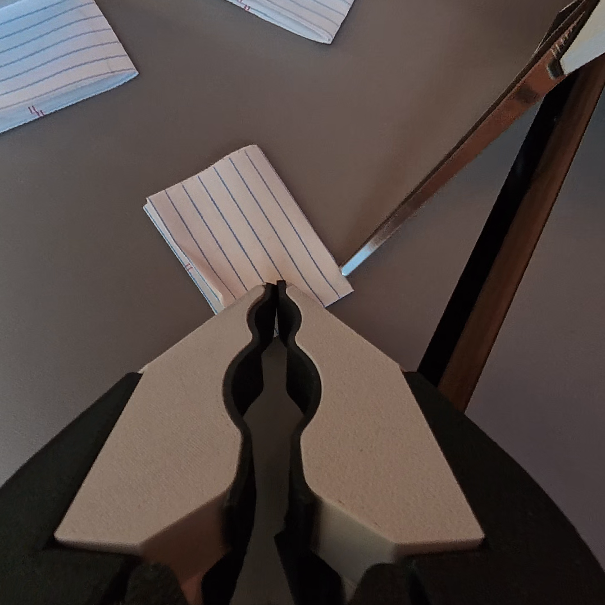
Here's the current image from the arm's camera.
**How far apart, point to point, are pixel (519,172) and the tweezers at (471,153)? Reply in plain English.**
In the real scene, pixel (519,172) and the tweezers at (471,153) are separated by 0.040 m, point to point.

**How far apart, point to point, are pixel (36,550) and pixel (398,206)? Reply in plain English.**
In the real scene, pixel (36,550) and pixel (398,206) are separated by 0.147 m, point to point.

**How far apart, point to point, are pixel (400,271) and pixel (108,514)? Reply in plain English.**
In the real scene, pixel (400,271) and pixel (108,514) are separated by 0.128 m, point to point.

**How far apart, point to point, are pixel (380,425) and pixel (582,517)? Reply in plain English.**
In the real scene, pixel (380,425) and pixel (582,517) are separated by 0.116 m, point to point.

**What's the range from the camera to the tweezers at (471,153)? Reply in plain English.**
The distance from the camera to the tweezers at (471,153) is 0.162 m.

